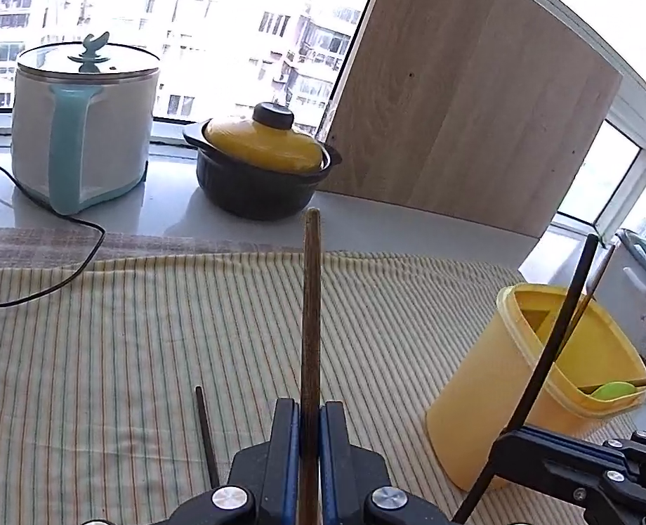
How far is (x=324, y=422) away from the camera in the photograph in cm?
10.9

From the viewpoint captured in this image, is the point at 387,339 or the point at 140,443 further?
the point at 387,339

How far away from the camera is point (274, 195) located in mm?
489

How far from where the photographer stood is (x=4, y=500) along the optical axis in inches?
6.86

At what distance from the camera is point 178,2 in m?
0.500

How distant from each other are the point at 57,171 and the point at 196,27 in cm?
32.3

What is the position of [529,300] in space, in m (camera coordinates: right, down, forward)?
(0.160, 0.026, 0.309)

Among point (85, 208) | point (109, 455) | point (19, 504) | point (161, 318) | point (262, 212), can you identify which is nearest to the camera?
point (19, 504)

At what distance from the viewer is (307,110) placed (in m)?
0.670

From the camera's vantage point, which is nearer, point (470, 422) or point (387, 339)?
point (470, 422)

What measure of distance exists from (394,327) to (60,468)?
1.085 feet

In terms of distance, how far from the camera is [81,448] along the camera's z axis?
0.225m

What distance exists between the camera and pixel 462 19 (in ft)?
1.744

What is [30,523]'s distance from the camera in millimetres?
172

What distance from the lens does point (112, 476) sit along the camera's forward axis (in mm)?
220

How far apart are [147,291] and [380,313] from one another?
232 mm

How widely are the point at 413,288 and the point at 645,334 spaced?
1.375 ft

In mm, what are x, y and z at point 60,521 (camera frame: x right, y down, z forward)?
(-152, 146, 183)

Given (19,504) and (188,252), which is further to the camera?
(188,252)

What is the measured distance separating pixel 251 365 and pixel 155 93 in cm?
31.7

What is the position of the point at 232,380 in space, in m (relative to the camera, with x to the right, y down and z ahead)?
(-0.069, 0.088, 0.314)

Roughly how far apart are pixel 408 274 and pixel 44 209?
428mm

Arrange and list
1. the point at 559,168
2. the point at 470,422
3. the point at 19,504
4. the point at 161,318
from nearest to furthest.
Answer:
1. the point at 19,504
2. the point at 470,422
3. the point at 161,318
4. the point at 559,168
